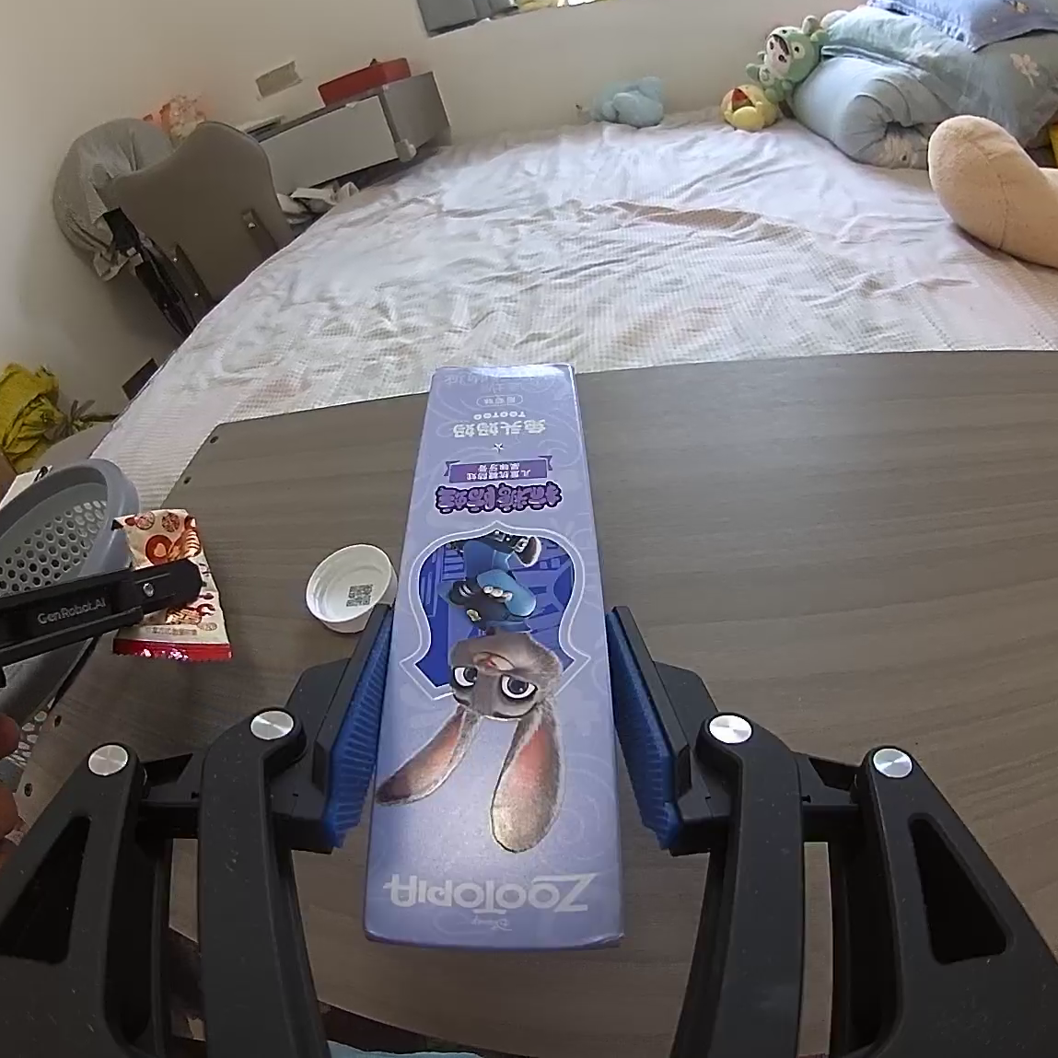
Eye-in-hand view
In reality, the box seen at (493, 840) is 42 millimeters wide.
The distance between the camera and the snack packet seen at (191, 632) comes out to 196 millimeters.
